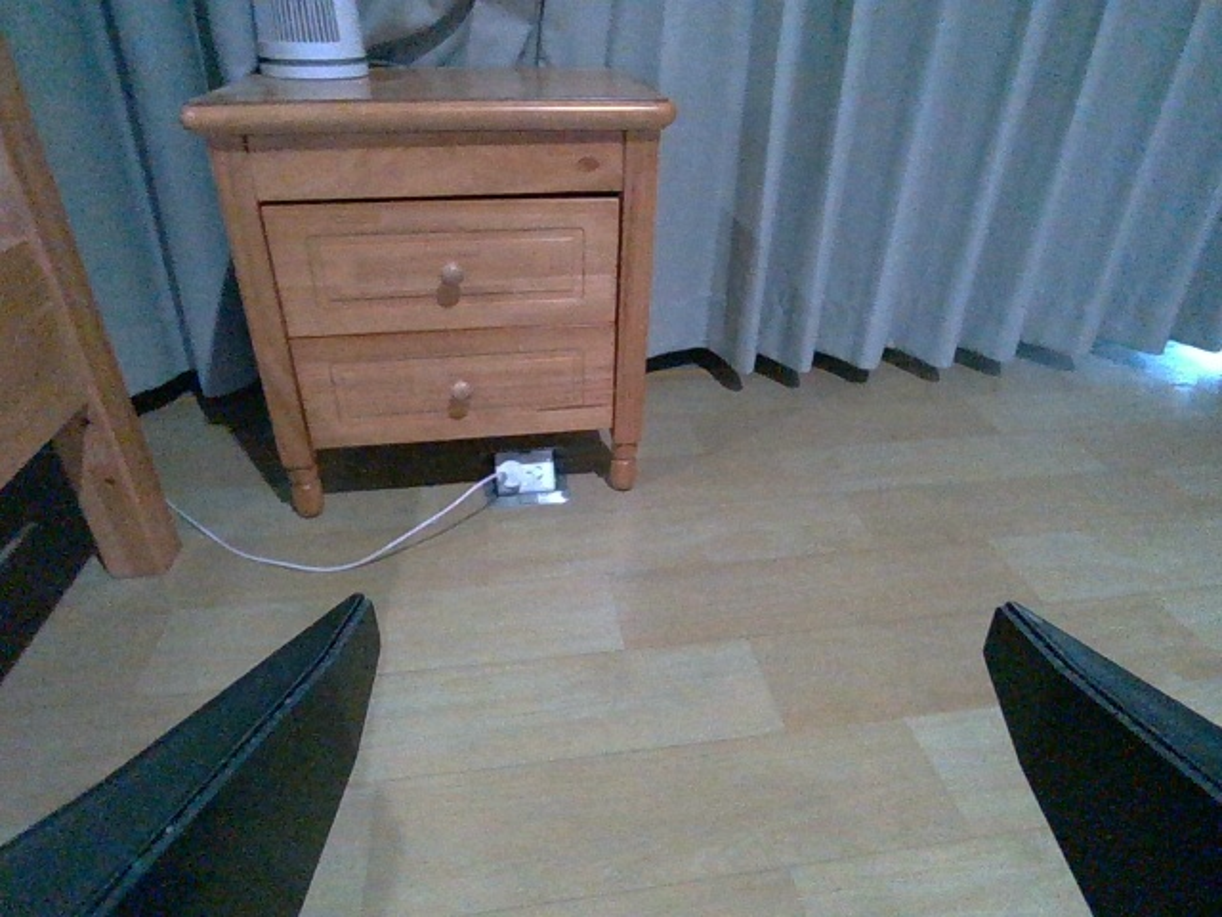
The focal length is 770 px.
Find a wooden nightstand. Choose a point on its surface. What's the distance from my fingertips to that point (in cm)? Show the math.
Where the fingertips would meet: at (677, 630), depth ≈ 10.2 cm
Wooden nightstand: at (443, 228), depth ≈ 79.7 cm
Forward = object depth − fingertip depth = 79.7 − 10.2 = 69.5 cm
Right of the fingertips ≈ -18.3 cm
Down from the fingertips ≈ -27.4 cm
Distance = √(forward² + right² + down²) = √(69.5² + (-18.3)² + (-27.4)²) = 76.9 cm
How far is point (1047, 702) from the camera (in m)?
0.088
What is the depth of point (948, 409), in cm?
129.1
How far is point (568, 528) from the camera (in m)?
0.981
